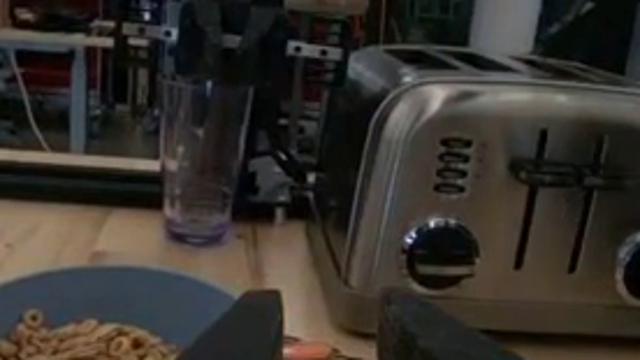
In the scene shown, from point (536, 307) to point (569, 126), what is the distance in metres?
0.133

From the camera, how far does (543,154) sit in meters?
0.519

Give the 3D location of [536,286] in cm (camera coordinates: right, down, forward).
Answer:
(15.4, 7.7, 54.6)

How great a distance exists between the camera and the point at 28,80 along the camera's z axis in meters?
3.951

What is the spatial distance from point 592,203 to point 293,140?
346mm

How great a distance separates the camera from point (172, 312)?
0.416 m

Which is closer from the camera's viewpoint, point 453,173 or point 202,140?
point 453,173

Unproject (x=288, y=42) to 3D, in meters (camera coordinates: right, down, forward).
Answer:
(-0.026, -0.107, 0.590)

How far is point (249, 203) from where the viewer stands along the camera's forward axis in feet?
2.519

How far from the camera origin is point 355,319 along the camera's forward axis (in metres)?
0.546

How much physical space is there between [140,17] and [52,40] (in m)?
0.346

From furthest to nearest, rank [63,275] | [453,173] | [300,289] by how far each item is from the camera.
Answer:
[300,289]
[453,173]
[63,275]

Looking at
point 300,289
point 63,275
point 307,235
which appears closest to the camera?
point 63,275

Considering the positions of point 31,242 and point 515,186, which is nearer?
point 515,186

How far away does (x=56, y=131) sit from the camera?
13.257ft

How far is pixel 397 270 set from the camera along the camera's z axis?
1.745 feet

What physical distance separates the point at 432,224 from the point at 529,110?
0.328 feet

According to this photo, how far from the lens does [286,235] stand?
730 millimetres

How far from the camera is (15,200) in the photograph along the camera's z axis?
740mm

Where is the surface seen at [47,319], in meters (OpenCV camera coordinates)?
(-0.148, 0.075, 0.397)

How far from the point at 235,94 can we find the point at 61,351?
0.336 metres

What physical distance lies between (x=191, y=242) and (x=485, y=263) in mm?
277

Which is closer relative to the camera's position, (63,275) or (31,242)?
(63,275)
